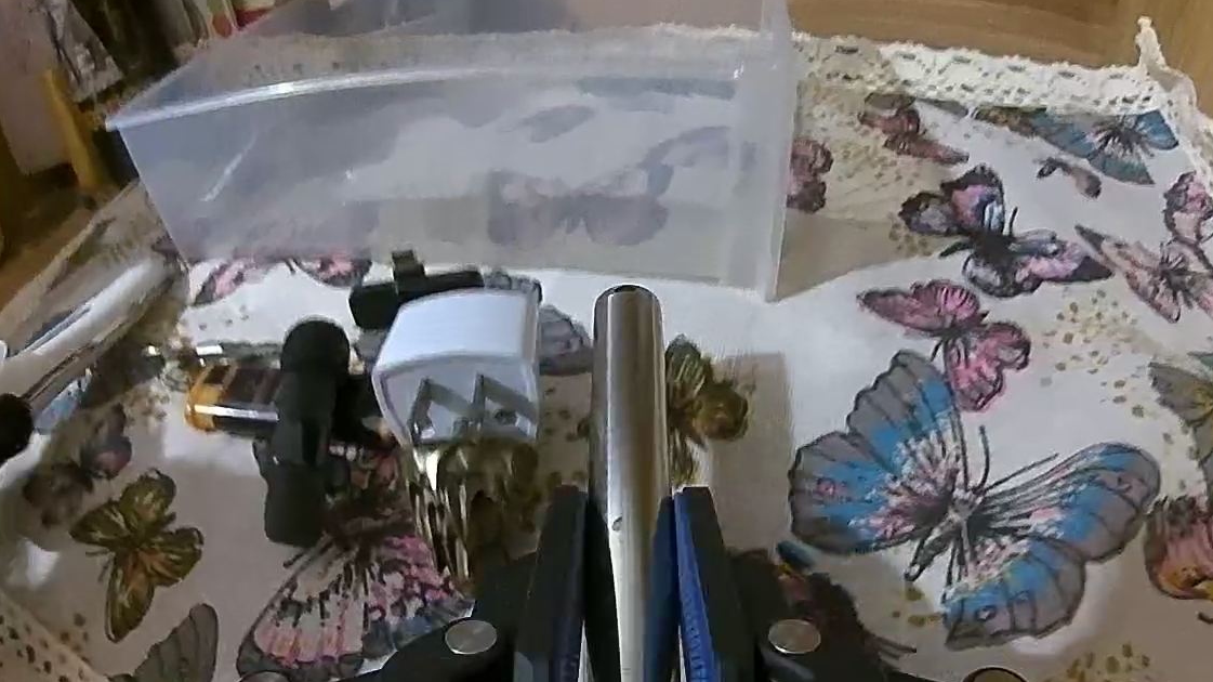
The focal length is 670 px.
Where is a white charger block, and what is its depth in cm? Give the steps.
Position in the image: (456, 369)
Opposite edges: (373, 371), (538, 362)
Size in pixels = √((538 − 373)² + (371 − 362)²) = 165 px
True size ≈ 3.6 cm
Depth = focal length × true size / size in pixels = 670 × 3.6 / 165 = 14.6 cm
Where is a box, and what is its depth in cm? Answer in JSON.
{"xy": [600, 110], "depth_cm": 17.2}
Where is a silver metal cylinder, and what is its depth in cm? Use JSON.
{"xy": [630, 639], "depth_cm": 9.8}
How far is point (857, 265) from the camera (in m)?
0.212
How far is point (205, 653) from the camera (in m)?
0.124
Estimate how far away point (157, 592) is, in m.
0.136
